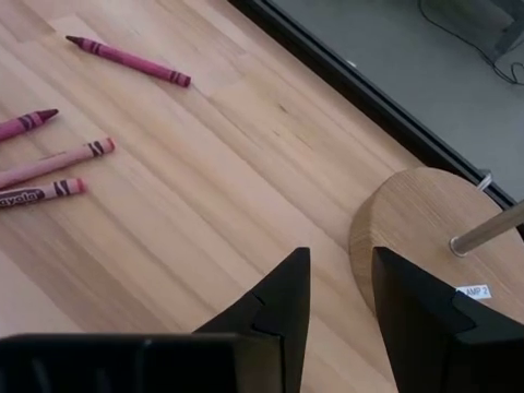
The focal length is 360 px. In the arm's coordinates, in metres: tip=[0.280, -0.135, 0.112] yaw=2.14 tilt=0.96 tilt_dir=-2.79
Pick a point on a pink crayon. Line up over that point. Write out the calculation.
Pink crayon: at (6, 130)
Spot straight below the gripper: (269, 337)
Offset right in the image ≈ -0.170 m
Offset up in the image ≈ 0.103 m
Image right, in the arm's axes = (cos(yaw), sin(yaw)) = (cos(2.14), sin(2.14)) = (-0.539, 0.842)
Image up, in the arm's axes = (-sin(yaw), cos(yaw)) = (-0.842, -0.539)
Move = offset right × image right + offset up × image up = -0.170 × (-0.539, 0.842) + 0.103 × (-0.842, -0.539) = (0.005, -0.199) m
Goal = tip + move = (0.280, -0.135) + (0.005, -0.199) = (0.285, -0.334) m
Length of the move = √(0.005² + (-0.199)²) = 0.199 m
Lined up before the move (within 0.02 m)? 0.199 ≥ 0.02, so no
